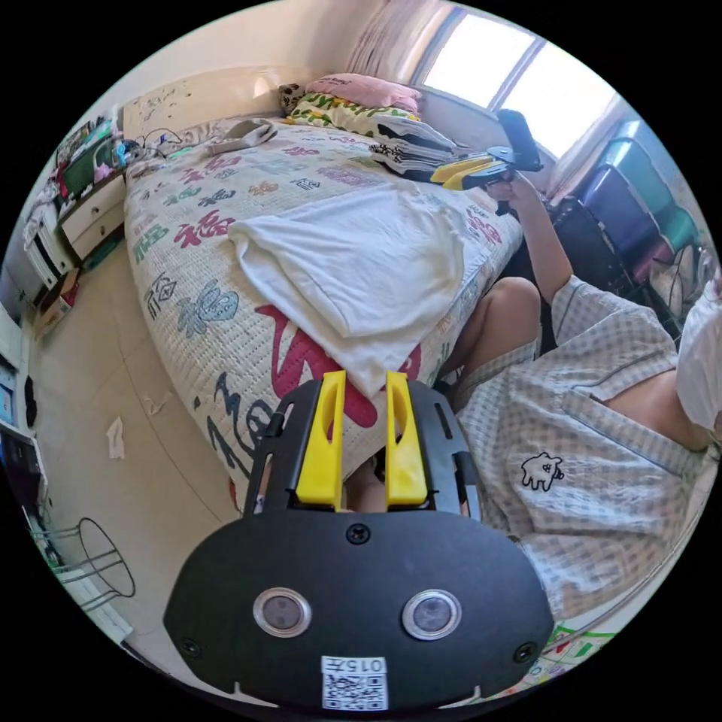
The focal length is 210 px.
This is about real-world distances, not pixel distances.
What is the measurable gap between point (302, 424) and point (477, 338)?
0.59 meters

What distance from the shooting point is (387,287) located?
297mm

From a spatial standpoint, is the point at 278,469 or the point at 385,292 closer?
the point at 278,469

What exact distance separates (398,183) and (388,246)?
0.41m

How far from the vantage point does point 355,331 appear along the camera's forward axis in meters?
0.24

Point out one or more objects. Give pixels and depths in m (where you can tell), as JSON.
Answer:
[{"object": "white t-shirt", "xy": [353, 263], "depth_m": 0.293}, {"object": "seated person", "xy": [594, 451]}, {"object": "patterned bedspread", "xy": [203, 226], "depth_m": 0.274}]

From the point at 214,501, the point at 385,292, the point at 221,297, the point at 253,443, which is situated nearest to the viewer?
the point at 253,443

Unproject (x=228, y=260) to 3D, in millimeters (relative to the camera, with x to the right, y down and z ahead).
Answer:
(-207, -163, 256)

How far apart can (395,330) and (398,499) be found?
0.23 metres

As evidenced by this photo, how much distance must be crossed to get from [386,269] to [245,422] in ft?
0.94

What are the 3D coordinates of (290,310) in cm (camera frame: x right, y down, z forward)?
(-8.8, -6.9, 23.6)

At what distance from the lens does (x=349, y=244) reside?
31.7cm

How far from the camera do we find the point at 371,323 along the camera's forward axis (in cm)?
25.8

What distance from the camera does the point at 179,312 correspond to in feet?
0.70

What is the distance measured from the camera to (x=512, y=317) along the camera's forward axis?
18.15 inches

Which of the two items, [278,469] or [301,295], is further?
[301,295]

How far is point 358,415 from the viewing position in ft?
0.73

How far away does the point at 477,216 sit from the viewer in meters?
0.62
